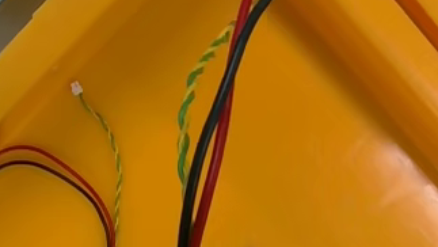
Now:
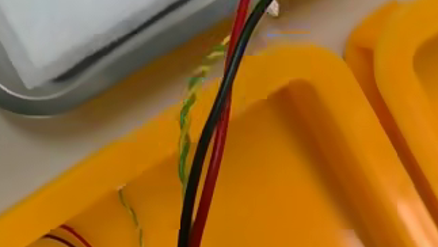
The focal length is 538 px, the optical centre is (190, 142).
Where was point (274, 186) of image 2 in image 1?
[247, 56]
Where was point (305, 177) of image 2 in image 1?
[280, 38]
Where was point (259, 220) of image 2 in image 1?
[239, 98]
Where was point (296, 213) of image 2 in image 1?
[278, 82]
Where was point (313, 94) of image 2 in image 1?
out of view
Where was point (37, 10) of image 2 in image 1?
out of view
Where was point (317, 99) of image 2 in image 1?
out of view
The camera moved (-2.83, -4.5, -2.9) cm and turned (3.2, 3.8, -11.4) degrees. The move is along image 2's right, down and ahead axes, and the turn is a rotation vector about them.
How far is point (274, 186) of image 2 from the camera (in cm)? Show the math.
Same point in image 1: (247, 56)
Lens distortion: small
Without the rotation = (247, 56) rotated by (-3.2, -3.8, 11.4) degrees = (224, 96)
Parallax in y = 96 - 186 = -90 px
Pixels from centre = 96 - 142 = -46 px
Depth = (focal length * move down - pixels from centre * move ahead) / parallax = (538 * (-4.5) - (-46) * (-2.9)) / (-90) = (-2421 - 133.4) / (-90) = -2554.4 / (-90) = 28.4 cm
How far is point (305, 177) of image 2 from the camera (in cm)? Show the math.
Same point in image 1: (280, 38)
Lens distortion: small
Without the rotation = (280, 38) rotated by (-3.2, -3.8, 11.4) degrees = (259, 85)
Parallax in y = 85 - 177 = -92 px
Pixels from centre = 85 - 142 = -57 px
Depth = (focal length * move down - pixels from centre * move ahead) / parallax = (538 * (-4.5) - (-57) * (-2.9)) / (-92) = (-2421 - 165.3) / (-92) = -2586.3 / (-92) = 28.1 cm
